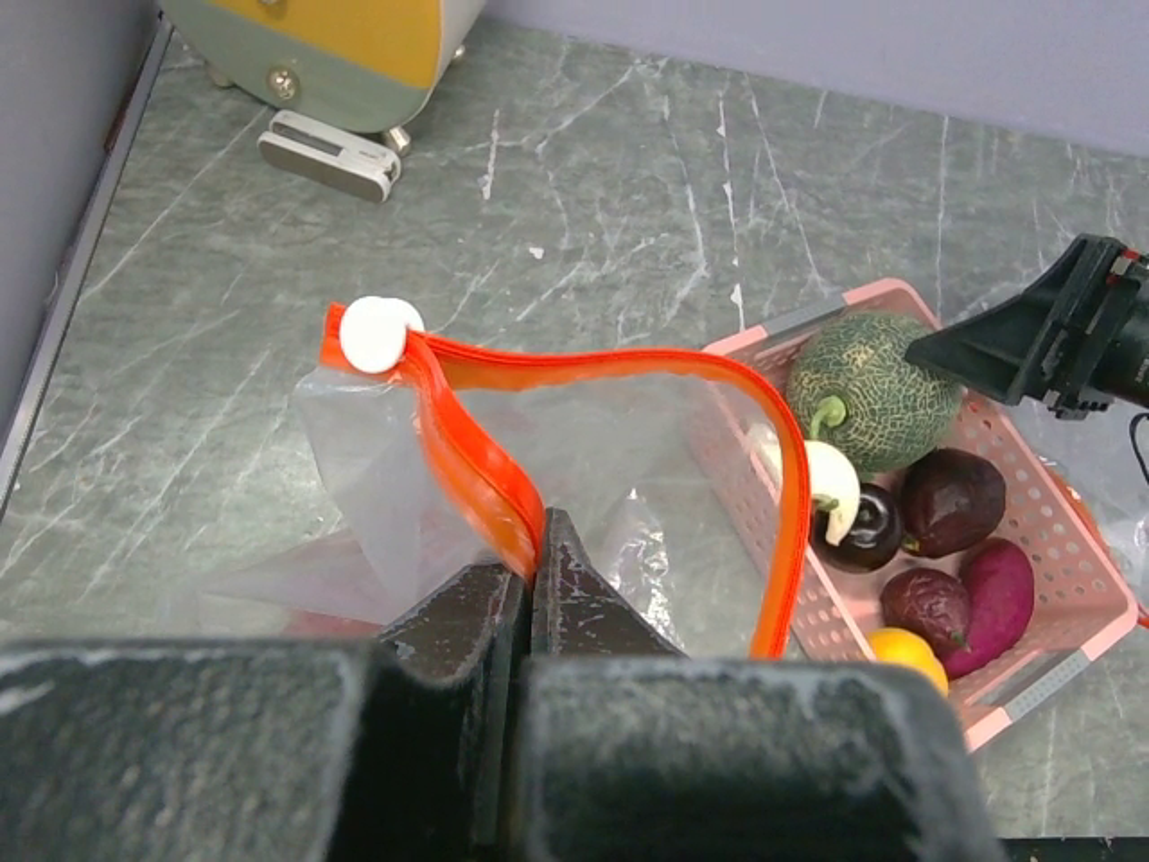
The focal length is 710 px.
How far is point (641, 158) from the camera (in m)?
0.65
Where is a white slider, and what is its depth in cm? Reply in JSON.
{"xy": [377, 322], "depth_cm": 14.4}
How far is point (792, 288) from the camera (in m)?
0.63
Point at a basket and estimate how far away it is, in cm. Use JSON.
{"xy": [1087, 606], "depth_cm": 48.4}
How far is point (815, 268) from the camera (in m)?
0.65
